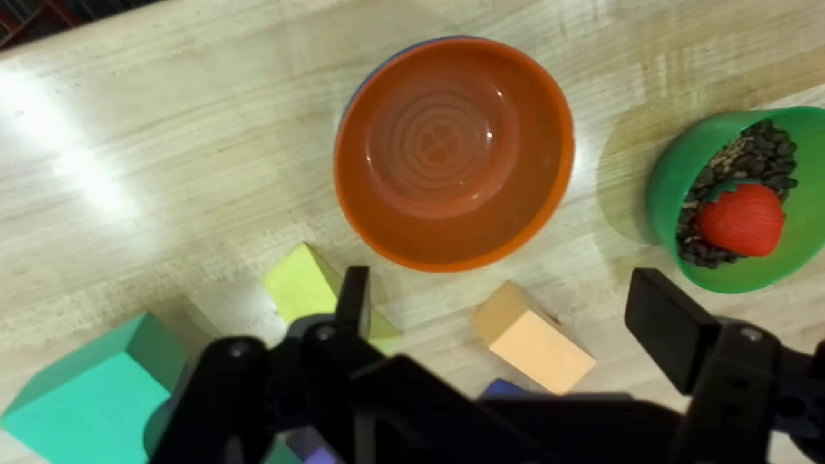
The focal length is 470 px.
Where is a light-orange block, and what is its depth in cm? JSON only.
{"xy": [544, 352], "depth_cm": 31.1}
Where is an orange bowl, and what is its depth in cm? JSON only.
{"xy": [445, 149], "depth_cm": 27.7}
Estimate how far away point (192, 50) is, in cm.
24.0
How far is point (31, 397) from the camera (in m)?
0.23
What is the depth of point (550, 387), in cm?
32.6
